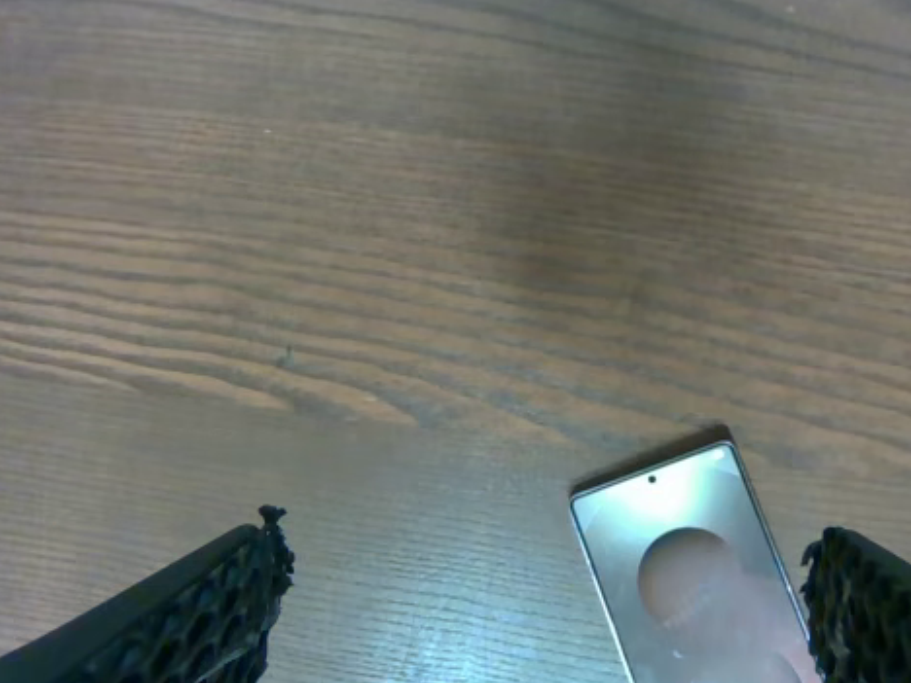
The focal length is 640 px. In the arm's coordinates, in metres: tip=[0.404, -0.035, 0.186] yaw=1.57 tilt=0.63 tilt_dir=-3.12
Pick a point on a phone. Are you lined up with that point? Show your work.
Phone: pixel (688, 569)
Going straight down, the gripper lands at: (550, 490)
Offset right in the image ≈ 0.059 m
Offset up in the image ≈ -0.032 m
Image right, in the arm's axes = (cos(yaw), sin(yaw)) = (cos(1.57), sin(1.57)) = (0.001, 1.000)
Image up, in the arm's axes = (-sin(yaw), cos(yaw)) = (-1.000, 0.001)
Move = offset right · image right + offset up · image up = 0.059 · (0.001, 1.000) + (-0.032) · (-1.000, 0.001) = (0.032, 0.059) m
Goal = tip + move = (0.404, -0.035) + (0.032, 0.059) = (0.436, 0.024) m
Distance to move = √(0.032² + 0.059²) = 0.067 m
Lined up (within 0.02 m)? 0.067 ≥ 0.02, so no
